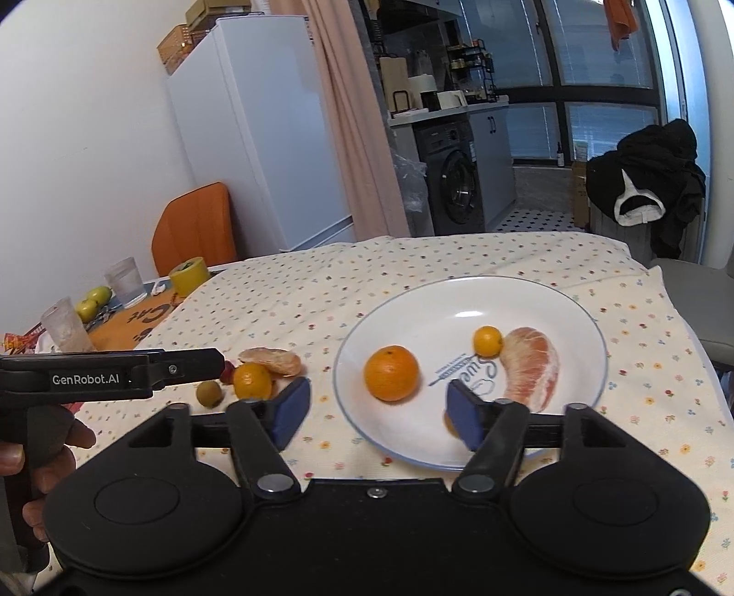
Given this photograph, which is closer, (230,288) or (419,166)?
(230,288)

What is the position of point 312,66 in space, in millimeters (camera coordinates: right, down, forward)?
(-239, -869, 1021)

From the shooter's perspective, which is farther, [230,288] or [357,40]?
[357,40]

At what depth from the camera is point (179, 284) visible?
0.581 m

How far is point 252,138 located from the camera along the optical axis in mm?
928

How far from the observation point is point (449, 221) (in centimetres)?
182.4

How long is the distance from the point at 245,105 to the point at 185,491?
3.663ft

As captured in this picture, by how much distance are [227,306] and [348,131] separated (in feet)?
3.110

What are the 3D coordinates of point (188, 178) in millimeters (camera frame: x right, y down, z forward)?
(-821, -545, 1258)

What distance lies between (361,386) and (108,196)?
1.381 m

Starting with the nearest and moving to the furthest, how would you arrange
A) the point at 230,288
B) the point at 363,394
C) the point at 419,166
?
the point at 363,394 < the point at 230,288 < the point at 419,166

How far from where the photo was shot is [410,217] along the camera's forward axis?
5.167 ft

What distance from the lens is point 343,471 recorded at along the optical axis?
218mm

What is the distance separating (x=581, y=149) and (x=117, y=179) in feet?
9.340

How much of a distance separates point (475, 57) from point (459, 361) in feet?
9.022

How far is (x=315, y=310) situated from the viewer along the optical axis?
0.425 metres

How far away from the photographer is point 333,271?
0.495 m

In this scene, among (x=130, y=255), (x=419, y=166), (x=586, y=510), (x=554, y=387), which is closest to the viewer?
(x=586, y=510)

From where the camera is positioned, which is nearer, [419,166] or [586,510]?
[586,510]

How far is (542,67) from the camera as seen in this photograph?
6.242 ft

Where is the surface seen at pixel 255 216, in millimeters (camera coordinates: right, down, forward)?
(-424, -303, 1114)

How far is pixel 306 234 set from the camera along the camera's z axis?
1171 millimetres

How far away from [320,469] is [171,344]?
32.3 cm
